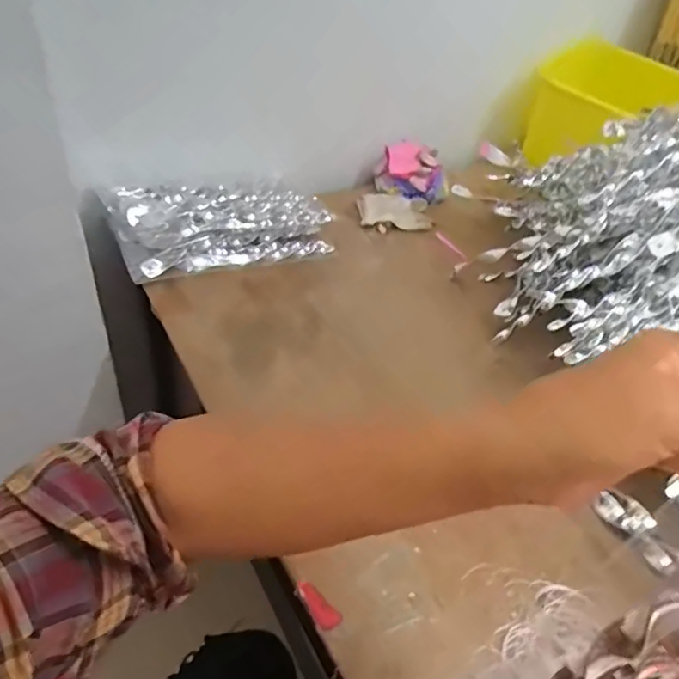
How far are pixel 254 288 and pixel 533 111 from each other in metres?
0.757

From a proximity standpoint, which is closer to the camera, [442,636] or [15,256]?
[442,636]

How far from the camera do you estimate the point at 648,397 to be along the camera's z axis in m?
0.214

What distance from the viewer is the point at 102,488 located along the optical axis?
0.866ft

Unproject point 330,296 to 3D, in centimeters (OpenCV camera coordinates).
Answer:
(-1.2, -5.8, 76.7)

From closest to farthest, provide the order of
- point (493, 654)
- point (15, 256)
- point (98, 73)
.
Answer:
point (493, 654)
point (98, 73)
point (15, 256)

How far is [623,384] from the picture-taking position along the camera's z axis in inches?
8.62

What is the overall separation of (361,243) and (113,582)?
0.704 metres

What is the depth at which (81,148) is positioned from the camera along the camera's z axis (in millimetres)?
746

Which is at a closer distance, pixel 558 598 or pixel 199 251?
pixel 558 598

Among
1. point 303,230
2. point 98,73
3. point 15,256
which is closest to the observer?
point 98,73

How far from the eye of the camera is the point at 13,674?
0.709 ft

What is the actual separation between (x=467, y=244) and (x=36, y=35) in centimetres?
78.6

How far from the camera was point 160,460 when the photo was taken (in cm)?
28.6

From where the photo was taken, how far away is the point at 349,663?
1.491 feet

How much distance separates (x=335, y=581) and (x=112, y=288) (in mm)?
545

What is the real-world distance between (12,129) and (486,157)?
76.6cm

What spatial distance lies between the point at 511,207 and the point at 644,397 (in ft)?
2.428

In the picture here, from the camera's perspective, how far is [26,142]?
715mm

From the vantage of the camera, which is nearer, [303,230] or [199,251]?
[199,251]

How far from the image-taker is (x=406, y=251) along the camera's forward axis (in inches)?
34.57

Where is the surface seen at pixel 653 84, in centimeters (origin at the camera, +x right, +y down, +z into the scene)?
(61.6, -50.0, 110.5)

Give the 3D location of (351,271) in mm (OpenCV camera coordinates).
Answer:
(18, -99, 819)
